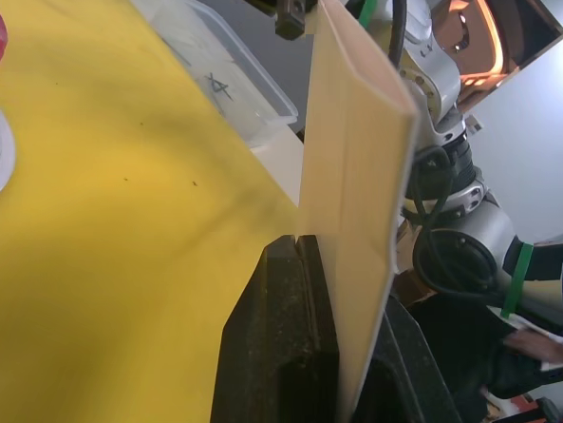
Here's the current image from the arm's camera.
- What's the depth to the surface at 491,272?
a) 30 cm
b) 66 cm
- a)
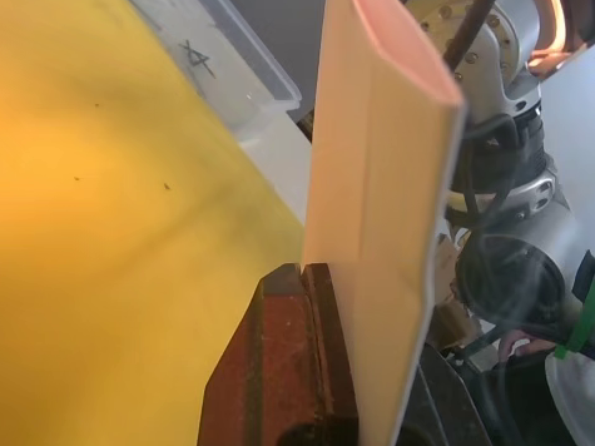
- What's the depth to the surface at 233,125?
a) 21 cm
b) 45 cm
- b)
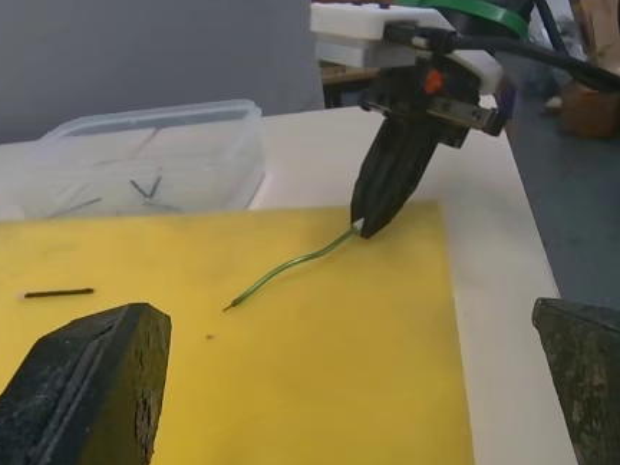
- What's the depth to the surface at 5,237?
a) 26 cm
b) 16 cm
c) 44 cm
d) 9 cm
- c)
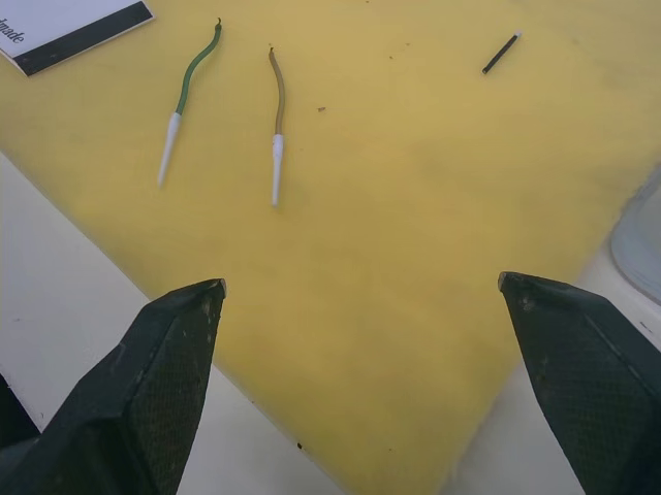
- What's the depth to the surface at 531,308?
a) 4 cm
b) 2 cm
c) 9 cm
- c)
